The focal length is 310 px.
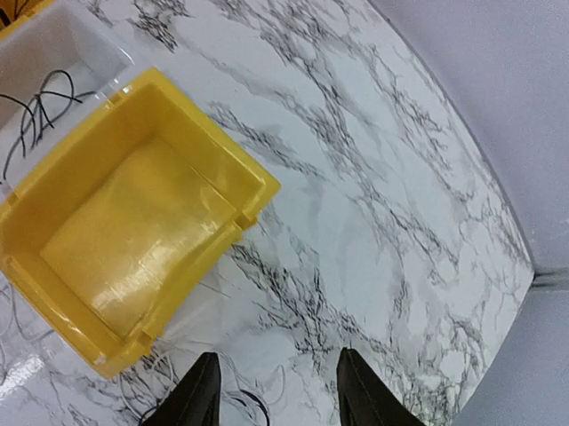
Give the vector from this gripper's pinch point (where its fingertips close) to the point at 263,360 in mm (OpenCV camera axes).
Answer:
(-13, 75, 145)

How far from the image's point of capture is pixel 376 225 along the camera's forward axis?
300mm

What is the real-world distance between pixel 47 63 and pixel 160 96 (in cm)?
14.1

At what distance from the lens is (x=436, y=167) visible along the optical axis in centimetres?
35.0

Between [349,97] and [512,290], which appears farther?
[512,290]

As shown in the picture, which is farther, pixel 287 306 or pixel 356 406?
pixel 287 306

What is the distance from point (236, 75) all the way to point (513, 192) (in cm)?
46.1

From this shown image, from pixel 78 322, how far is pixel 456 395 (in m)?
0.421

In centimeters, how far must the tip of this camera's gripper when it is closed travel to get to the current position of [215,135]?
13.7

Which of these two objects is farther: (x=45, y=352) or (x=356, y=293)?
(x=356, y=293)

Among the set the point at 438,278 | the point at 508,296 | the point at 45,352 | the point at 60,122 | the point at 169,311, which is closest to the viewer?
the point at 169,311

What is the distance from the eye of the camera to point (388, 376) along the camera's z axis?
0.272 meters

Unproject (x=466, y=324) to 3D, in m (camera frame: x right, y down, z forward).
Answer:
(0.241, 0.145, 0.321)

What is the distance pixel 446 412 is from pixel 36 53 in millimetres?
579

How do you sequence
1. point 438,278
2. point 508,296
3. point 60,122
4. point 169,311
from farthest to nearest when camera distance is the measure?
point 508,296 → point 438,278 → point 60,122 → point 169,311

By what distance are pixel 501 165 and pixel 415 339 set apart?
321 millimetres

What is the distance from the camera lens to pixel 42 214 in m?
0.166

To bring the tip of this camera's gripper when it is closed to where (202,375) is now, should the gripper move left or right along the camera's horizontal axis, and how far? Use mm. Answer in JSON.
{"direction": "left", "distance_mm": 22}

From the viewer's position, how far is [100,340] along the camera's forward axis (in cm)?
17.5

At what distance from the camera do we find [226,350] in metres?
0.231

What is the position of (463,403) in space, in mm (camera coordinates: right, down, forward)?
(249, 258, 300)

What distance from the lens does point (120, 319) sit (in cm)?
20.7

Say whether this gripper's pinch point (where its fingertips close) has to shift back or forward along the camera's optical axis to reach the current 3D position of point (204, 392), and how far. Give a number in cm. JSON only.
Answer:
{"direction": "back", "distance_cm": 2.2}

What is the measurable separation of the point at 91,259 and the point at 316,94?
269 mm

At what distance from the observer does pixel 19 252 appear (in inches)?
6.30

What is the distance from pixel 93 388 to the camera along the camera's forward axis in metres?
0.188

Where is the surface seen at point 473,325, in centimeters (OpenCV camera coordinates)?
(25.7, 15.0, 32.5)
